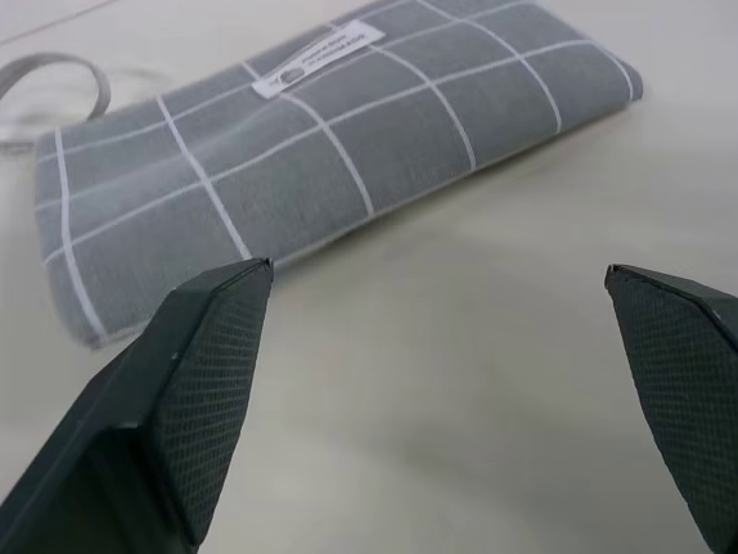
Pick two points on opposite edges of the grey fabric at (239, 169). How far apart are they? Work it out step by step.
Physical span ~ 21.1 cm
Endpoints: (43, 253), (572, 29)
Span in the image = sqrt((572 - 43)**2 + (253 - 29)**2) = 574 px
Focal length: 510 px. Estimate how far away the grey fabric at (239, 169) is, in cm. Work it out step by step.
Distance from the camera = focal length * physical span / span in the image = 510 * 21.1 / 574 = 18.7 cm
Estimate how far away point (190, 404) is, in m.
0.064
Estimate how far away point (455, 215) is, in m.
0.186
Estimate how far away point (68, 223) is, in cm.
16.7
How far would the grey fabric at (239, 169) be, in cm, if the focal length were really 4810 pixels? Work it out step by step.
Distance from the camera = focal length * physical span / span in the image = 4810 * 21.1 / 574 = 176.8 cm
